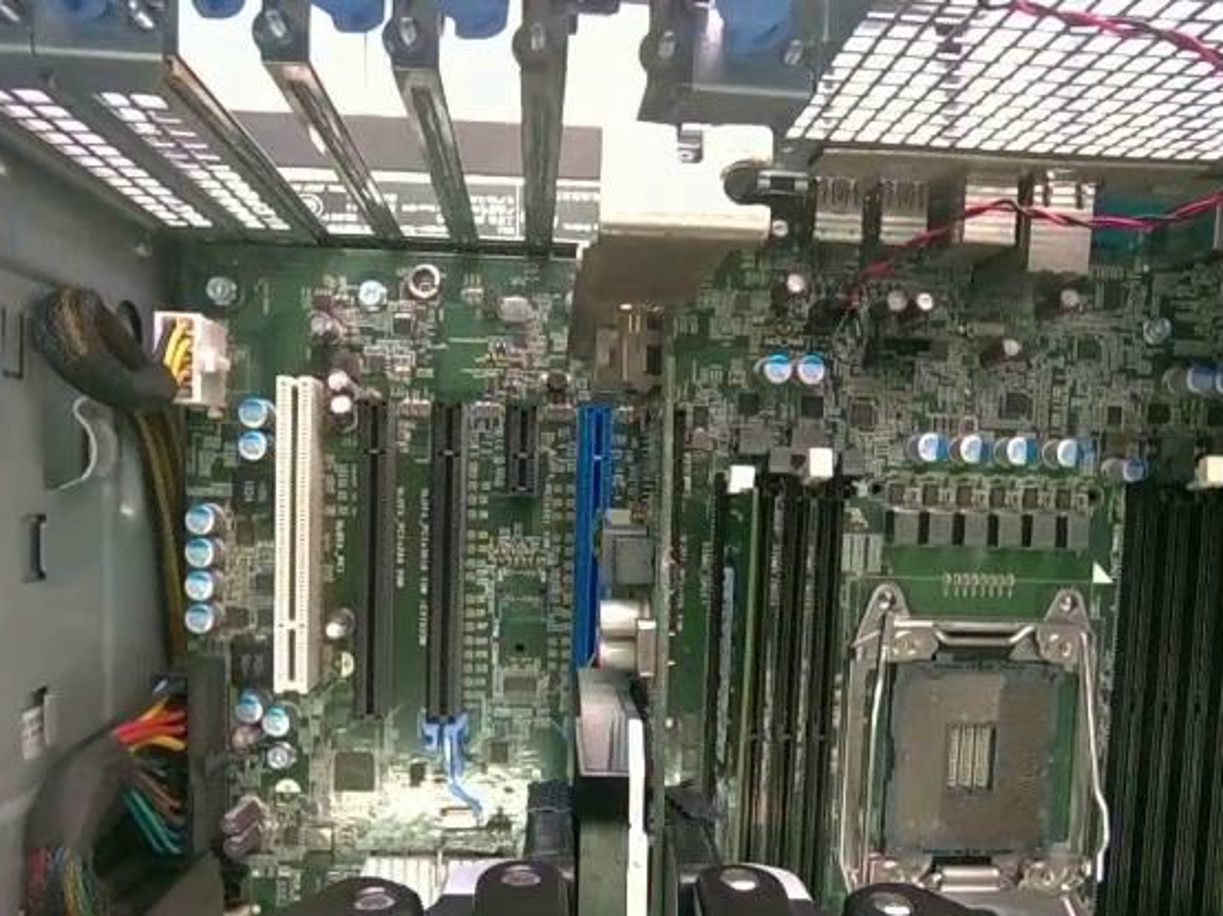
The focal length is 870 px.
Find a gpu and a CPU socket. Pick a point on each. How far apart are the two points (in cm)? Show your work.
Gpu: at (614, 850), depth: about 12.9 cm
CPU socket: at (965, 751), depth: about 25.8 cm
Offset in the image plane: about 11.2 cm
Depth offset = 25.8 - 12.9 = 12.9 cm
Total distance = sqrt(offset in the image plane^2 + depth offset^2) = sqrt(11.2^2 + 12.9^2) = 17.1 cm
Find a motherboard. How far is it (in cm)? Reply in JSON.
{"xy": [511, 621], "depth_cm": 25.1}
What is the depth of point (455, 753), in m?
0.247
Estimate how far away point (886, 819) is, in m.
0.258
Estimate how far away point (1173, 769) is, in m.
0.262
